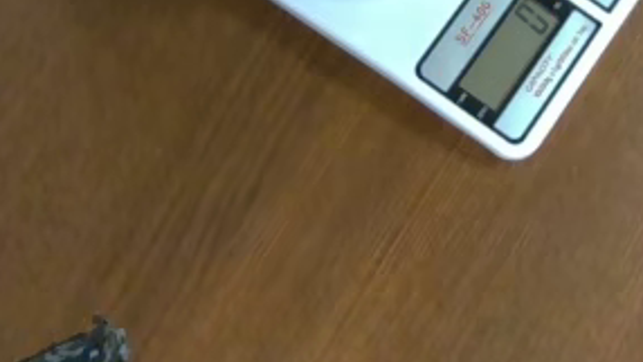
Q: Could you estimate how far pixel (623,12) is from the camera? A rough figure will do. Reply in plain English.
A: Estimated at 0.30 metres.
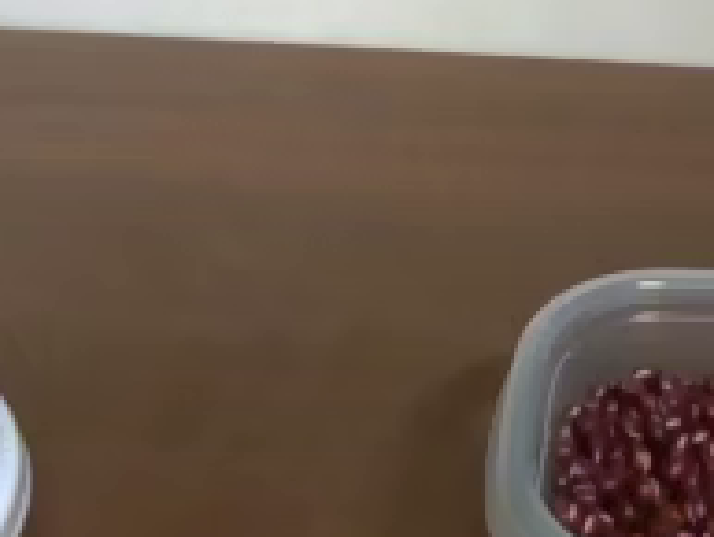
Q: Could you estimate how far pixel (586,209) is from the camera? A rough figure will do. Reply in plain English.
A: Estimated at 0.48 metres.
